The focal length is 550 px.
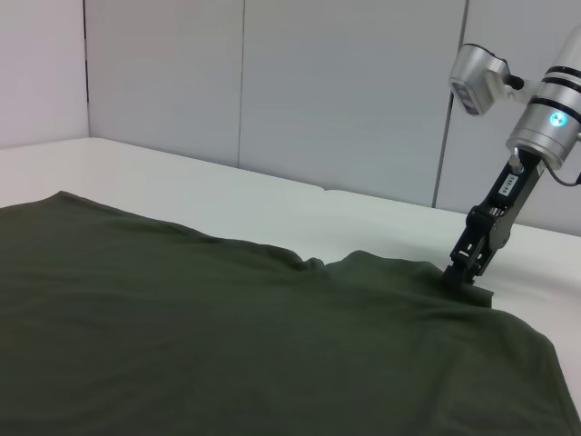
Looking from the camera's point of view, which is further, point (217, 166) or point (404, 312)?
point (217, 166)

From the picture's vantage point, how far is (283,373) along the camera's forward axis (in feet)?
1.340

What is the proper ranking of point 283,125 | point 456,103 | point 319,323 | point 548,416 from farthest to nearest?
point 283,125 > point 456,103 > point 319,323 > point 548,416

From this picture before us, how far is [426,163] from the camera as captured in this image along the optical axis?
0.846 m

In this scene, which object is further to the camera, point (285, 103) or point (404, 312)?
point (285, 103)

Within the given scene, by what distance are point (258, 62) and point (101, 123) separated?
390 millimetres

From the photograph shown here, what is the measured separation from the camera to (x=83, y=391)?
0.376 m

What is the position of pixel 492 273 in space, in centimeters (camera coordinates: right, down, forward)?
(23.3, 5.8, 62.3)

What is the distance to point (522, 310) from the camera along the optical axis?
1.776ft

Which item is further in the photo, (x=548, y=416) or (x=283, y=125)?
(x=283, y=125)

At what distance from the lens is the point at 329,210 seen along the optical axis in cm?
81.2

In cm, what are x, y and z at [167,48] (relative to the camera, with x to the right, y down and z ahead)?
(-21.2, -31.5, 101.3)

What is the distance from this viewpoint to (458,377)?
418mm

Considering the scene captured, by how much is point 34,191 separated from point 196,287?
0.381m

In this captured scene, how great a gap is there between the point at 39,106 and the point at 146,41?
9.23 inches

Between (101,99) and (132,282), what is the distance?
2.258 ft

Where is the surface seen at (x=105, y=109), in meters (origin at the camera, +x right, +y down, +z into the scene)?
(-0.359, -0.226, 1.119)

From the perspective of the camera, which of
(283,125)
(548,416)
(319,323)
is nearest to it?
(548,416)

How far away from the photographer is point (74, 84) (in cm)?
109.2

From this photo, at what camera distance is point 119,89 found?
109.0 cm

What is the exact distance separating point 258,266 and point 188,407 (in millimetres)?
237

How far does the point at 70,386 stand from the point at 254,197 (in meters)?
0.504

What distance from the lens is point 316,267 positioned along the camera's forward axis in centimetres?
58.3
